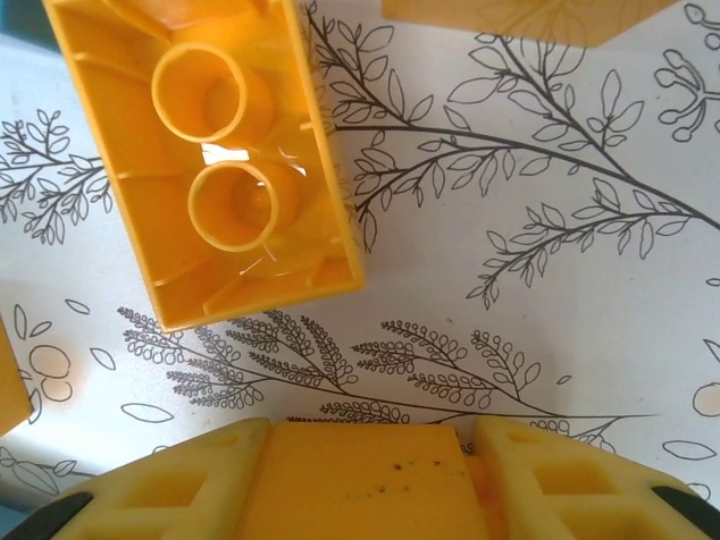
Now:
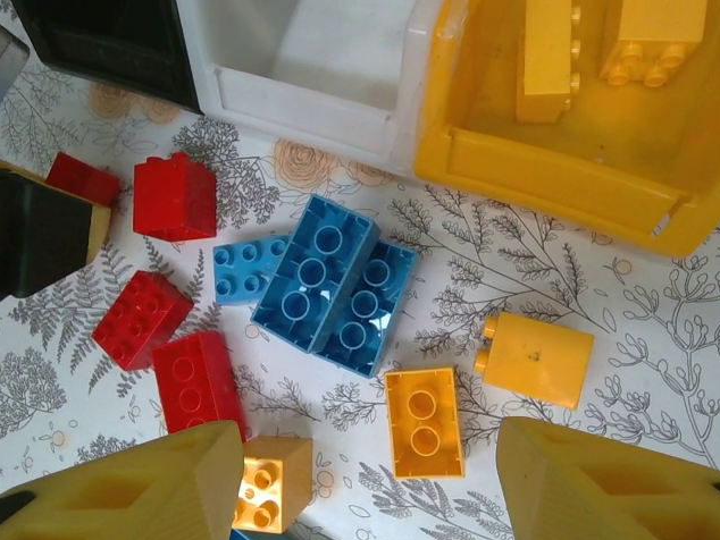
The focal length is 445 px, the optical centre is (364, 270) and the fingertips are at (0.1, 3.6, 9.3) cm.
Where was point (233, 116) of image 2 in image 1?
out of view
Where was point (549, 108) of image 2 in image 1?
out of view
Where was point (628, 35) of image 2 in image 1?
out of view
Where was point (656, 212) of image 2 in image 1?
out of view
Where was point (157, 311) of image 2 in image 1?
out of view
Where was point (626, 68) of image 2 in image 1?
out of view
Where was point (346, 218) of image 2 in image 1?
out of view
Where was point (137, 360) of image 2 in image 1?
out of view
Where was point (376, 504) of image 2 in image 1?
[180, 390]
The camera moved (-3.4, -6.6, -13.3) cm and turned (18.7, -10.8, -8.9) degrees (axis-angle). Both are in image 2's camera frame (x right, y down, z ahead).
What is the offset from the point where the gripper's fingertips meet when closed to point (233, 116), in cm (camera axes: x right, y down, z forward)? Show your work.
In image 1: out of view, so can't triangulate
Estimated depth: about 22.9 cm
Right of the camera = (x - centre x) * depth / focal length = (233 - 364) * 22.9 / 445 = -6.7 cm
Down from the camera = (y - centre y) * depth / focal length = (116 - 270) * 22.9 / 445 = -7.9 cm
Offset = (right, down, depth) - fingertips = (-6.7, -7.9, 22.9) - (0.1, 3.6, 9.3) = (-6.8, -11.5, 13.6) cm
Is that point where the fingertips would close? no
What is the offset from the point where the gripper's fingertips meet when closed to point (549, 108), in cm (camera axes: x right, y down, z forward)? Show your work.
In image 1: out of view, so can't triangulate
Estimated depth: about 20.5 cm
Right of the camera: about 8.6 cm
Down from the camera: about -7.6 cm
Offset = (right, down, depth) - fingertips = (8.6, -7.6, 20.5) - (0.1, 3.6, 9.3) = (8.5, -11.2, 11.2) cm
Is that point where the fingertips would close? no
